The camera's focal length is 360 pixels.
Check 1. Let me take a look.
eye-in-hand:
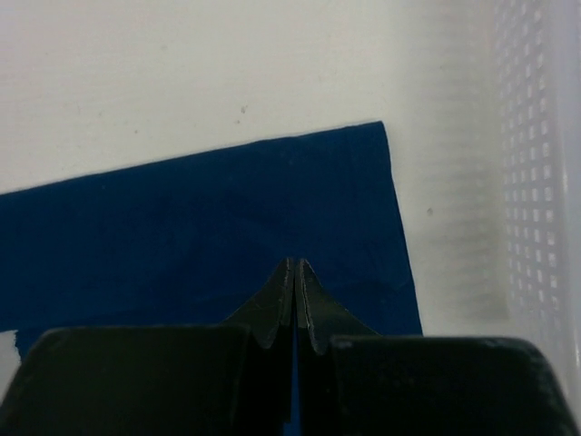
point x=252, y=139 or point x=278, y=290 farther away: point x=252, y=139
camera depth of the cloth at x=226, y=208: 8.9 in
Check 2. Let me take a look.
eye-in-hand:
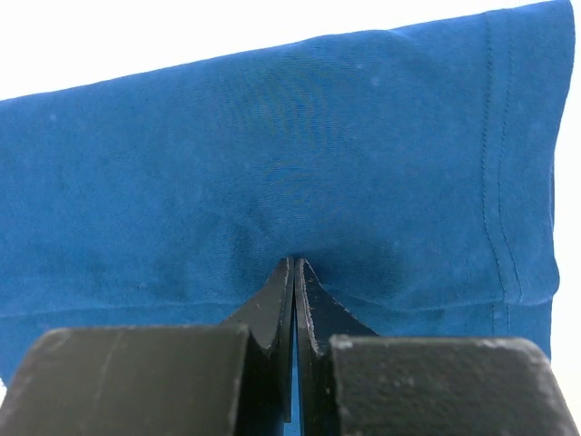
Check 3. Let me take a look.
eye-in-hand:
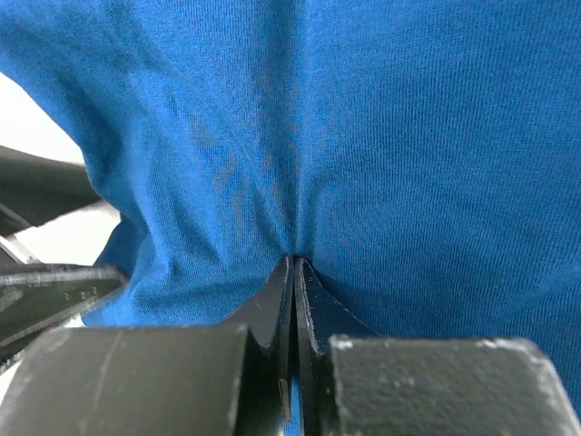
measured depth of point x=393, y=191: 4.3 in
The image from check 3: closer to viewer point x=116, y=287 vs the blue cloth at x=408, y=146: the blue cloth at x=408, y=146
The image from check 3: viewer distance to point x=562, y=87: 3.5 in
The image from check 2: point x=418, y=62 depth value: 4.6 in
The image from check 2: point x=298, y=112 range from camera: 4.8 in
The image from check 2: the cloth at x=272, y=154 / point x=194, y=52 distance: 2.0 in
